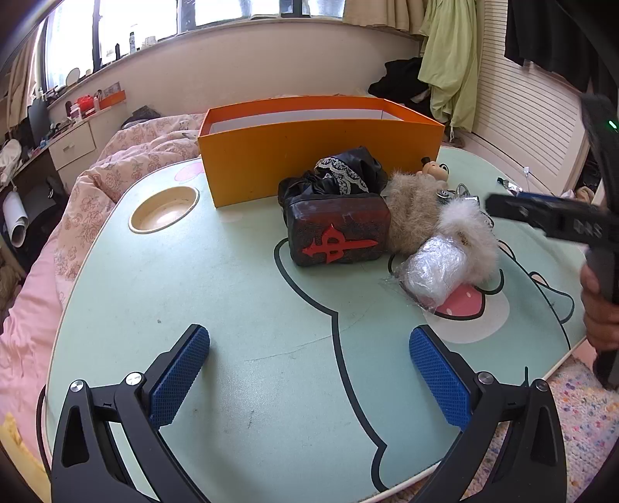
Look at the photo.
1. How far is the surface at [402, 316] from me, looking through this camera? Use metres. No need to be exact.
Around 0.12 metres
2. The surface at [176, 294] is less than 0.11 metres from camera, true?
No
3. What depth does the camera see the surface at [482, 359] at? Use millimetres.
Around 100 millimetres
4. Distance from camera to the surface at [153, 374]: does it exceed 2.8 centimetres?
Yes
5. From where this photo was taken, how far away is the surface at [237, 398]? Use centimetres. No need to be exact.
Around 9 centimetres
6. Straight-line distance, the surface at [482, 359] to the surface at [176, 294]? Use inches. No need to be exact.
Around 7 inches
